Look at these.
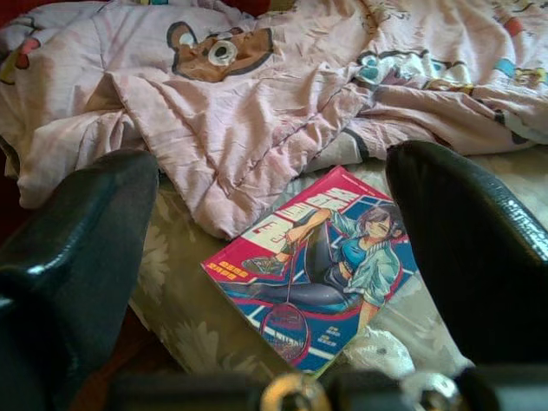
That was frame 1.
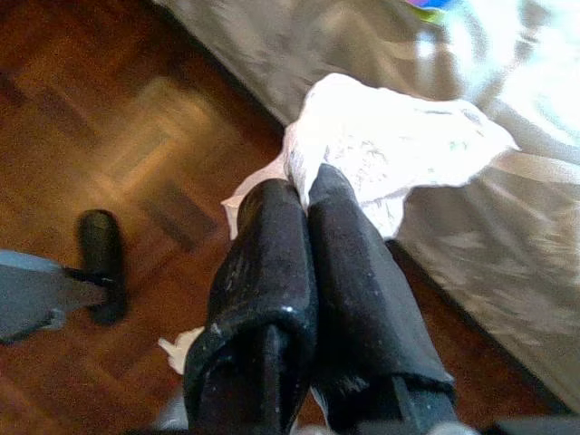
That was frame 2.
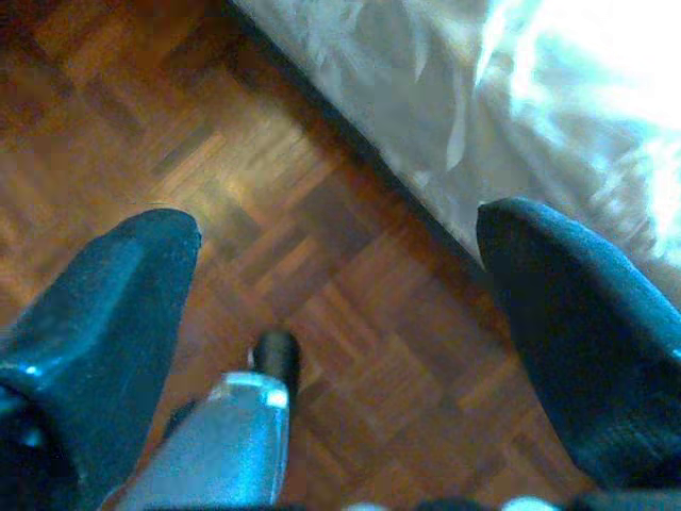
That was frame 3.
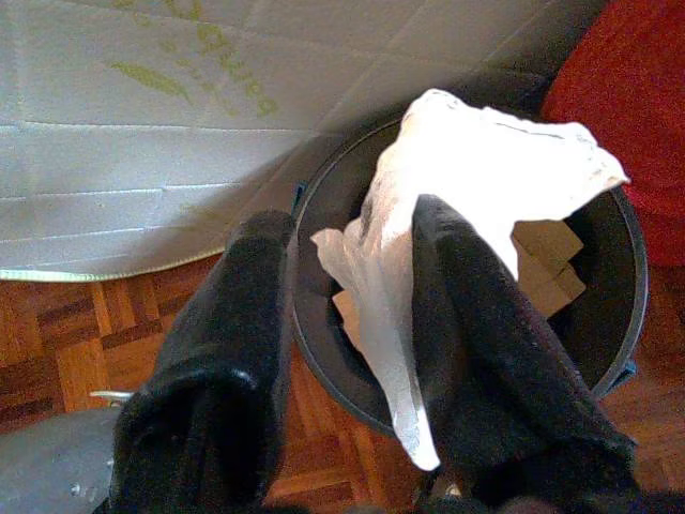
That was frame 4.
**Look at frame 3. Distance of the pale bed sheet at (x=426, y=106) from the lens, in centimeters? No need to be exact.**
29 centimetres

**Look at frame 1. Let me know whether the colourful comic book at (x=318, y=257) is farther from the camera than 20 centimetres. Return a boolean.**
True

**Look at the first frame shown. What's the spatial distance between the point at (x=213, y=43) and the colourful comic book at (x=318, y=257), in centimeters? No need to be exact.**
41 centimetres

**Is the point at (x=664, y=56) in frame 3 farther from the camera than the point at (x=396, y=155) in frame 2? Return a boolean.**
True

